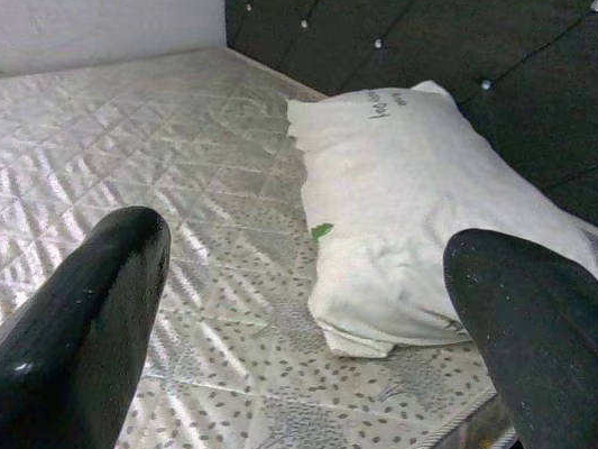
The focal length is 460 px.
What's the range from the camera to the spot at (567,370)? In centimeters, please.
roughly 6.9 centimeters
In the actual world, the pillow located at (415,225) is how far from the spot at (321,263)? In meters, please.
roughly 0.120 meters
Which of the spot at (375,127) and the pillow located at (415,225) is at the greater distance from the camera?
the spot at (375,127)
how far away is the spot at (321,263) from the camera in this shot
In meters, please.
roughly 0.561 meters
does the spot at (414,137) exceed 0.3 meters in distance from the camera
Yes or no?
yes
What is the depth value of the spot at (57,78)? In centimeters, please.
roughly 119.4 centimeters
